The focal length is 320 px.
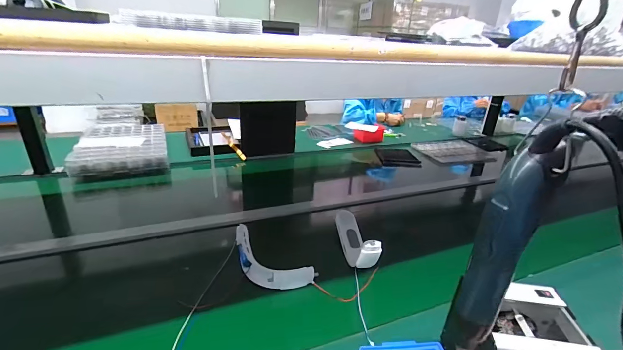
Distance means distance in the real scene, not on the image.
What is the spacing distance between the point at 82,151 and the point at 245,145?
553mm

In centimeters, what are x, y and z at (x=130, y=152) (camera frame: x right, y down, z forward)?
(-62.9, -7.7, 109.7)

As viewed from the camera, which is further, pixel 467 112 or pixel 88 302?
pixel 467 112

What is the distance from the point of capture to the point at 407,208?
1.128m

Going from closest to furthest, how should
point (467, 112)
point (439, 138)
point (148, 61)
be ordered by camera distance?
point (148, 61)
point (439, 138)
point (467, 112)

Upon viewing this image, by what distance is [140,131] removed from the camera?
133.7 centimetres

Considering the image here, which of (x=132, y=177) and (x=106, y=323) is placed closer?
(x=132, y=177)

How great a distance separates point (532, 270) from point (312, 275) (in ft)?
1.764

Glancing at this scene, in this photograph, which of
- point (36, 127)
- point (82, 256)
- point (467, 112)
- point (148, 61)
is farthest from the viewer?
point (467, 112)

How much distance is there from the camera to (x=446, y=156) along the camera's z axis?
58.82 inches

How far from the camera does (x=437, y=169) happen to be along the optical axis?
1.371 m

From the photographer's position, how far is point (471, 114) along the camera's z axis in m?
2.489

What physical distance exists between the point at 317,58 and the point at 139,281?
1.321 m

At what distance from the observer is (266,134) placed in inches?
49.71

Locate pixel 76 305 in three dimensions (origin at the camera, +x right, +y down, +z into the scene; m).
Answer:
(-0.870, 0.482, 1.168)

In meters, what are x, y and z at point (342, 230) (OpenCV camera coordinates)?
(0.077, 0.140, 0.797)

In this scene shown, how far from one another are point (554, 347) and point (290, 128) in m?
1.071

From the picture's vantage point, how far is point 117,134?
4.238 ft

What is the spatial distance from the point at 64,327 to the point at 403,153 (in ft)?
4.935

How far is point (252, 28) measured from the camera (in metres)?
0.719

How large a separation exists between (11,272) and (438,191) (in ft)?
5.004

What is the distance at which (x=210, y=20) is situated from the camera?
70.1cm

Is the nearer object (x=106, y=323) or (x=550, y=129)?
(x=550, y=129)
